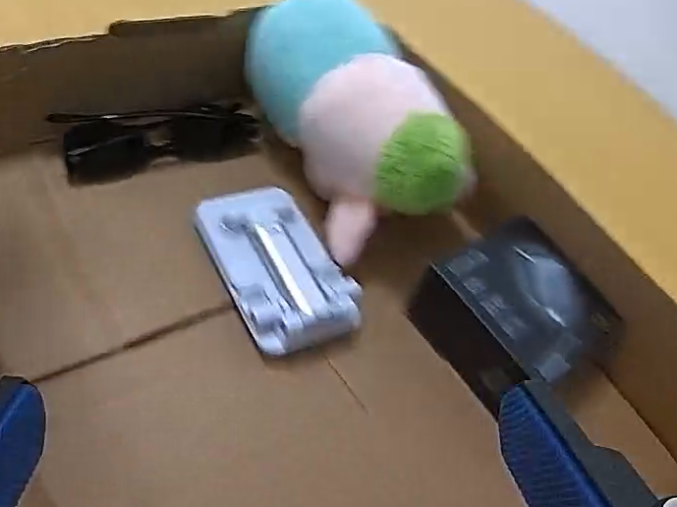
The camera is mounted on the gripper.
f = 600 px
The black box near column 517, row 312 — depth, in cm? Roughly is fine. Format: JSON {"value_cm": 30}
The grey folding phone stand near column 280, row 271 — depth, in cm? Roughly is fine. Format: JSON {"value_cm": 32}
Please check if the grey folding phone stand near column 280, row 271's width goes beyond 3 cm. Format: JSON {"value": true}
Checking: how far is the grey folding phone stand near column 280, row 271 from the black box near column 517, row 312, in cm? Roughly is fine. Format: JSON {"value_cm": 13}
